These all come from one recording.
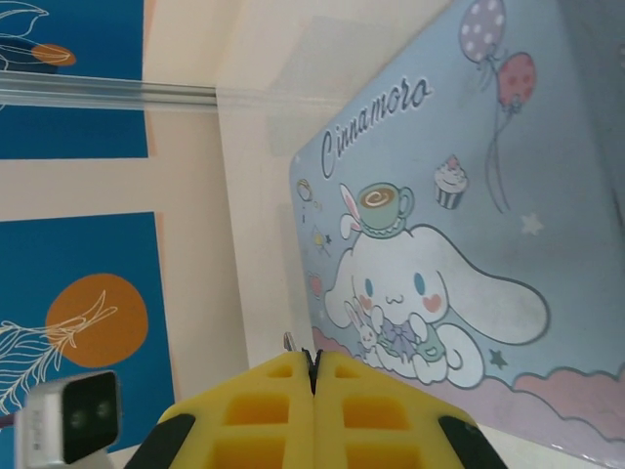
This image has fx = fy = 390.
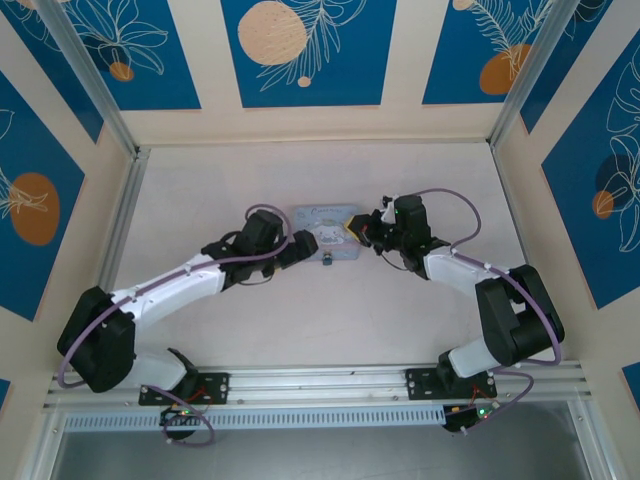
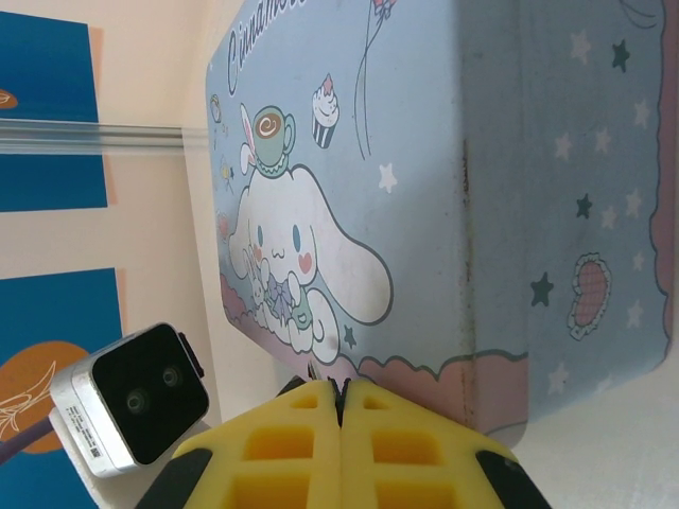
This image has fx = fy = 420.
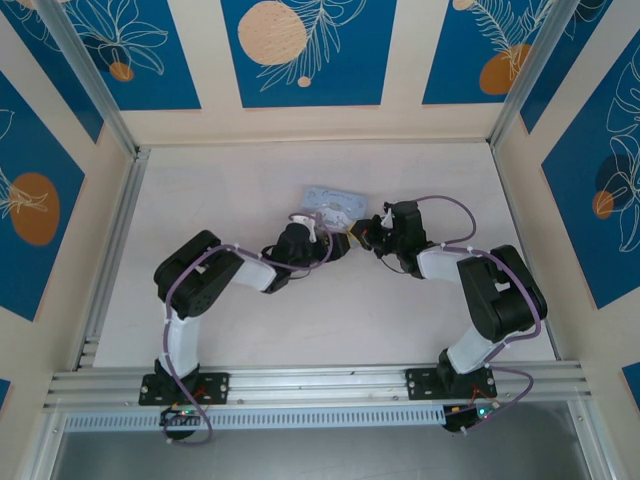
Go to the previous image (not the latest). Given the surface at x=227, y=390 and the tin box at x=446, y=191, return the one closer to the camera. the tin box at x=446, y=191
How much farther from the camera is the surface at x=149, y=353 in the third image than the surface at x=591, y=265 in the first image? 7.2 cm
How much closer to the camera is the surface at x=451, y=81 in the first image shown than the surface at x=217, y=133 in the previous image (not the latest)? 6.4 cm
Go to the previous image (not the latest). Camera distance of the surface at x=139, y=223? 74.2 cm
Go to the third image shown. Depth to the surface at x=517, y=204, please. 7.4 cm
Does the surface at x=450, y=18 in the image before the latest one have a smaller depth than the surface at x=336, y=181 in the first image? yes
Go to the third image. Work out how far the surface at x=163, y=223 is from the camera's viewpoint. 76.0 cm
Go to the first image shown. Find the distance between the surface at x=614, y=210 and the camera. 8.1 cm
